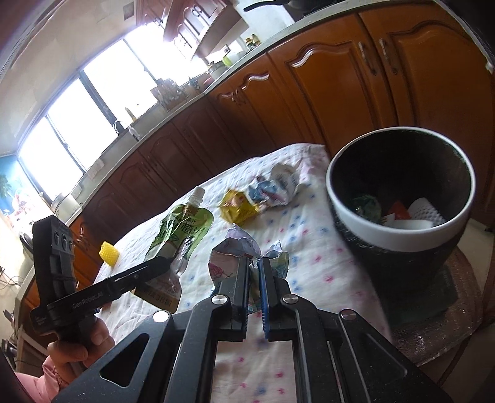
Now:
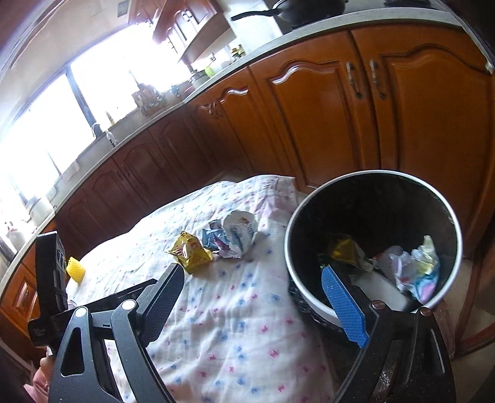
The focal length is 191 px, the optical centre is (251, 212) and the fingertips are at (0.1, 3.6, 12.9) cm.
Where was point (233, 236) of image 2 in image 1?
[280, 184]
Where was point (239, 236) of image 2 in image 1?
[284, 184]
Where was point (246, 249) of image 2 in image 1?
[291, 197]
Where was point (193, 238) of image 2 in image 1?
[240, 193]
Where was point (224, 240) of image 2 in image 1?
[271, 189]
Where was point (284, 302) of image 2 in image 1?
[332, 233]
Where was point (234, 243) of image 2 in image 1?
[281, 190]
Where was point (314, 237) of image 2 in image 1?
[349, 184]
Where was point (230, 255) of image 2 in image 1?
[277, 203]
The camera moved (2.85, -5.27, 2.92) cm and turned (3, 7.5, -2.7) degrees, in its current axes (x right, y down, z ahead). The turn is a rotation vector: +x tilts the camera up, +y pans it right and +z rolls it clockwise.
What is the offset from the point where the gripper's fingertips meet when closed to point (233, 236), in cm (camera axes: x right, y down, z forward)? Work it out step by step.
In image 1: (280, 184)
Lens distortion: small
With the camera's turn undone = (280, 184) rotated by (-3, -7.5, 2.7) degrees = (256, 195)
Disparity in y = 195 - 236 = -41 px
Pixels from centre = 195 - 212 = -17 px
Depth = (focal length * move down - pixels from centre * move ahead) / disparity = (191 * (-5.27) - (-17) * 2.92) / (-41) = (-1006.57 - (-49.64)) / (-41) = -956.93 / (-41) = 23.3 cm
Right of the camera = (x - centre x) * depth / focal length = (233 - 251) * 23.3 / 191 = -2.2 cm
Down from the camera = (y - centre y) * depth / focal length = (236 - 212) * 23.3 / 191 = 2.9 cm
From the fingertips = (right, down, depth) - fingertips = (-2.2, 2.9, 23.3) - (0.1, 3.6, 12.9) = (-2.3, -0.7, 10.4) cm
Between the fingers? no
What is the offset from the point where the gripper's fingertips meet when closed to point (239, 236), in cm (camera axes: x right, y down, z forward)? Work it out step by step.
In image 1: (284, 184)
Lens distortion: small
With the camera's turn undone = (284, 184) rotated by (-3, -7.5, 2.7) degrees = (260, 195)
Disparity in y = 195 - 236 = -41 px
Pixels from centre = 195 - 212 = -17 px
Depth = (focal length * move down - pixels from centre * move ahead) / disparity = (191 * (-5.27) - (-17) * 2.92) / (-41) = (-1006.57 - (-49.64)) / (-41) = -956.93 / (-41) = 23.3 cm
Right of the camera = (x - centre x) * depth / focal length = (239 - 251) * 23.3 / 191 = -1.5 cm
Down from the camera = (y - centre y) * depth / focal length = (236 - 212) * 23.3 / 191 = 2.9 cm
From the fingertips = (right, down, depth) - fingertips = (-1.5, 2.9, 23.3) - (0.1, 3.6, 12.9) = (-1.6, -0.7, 10.4) cm
Between the fingers? no
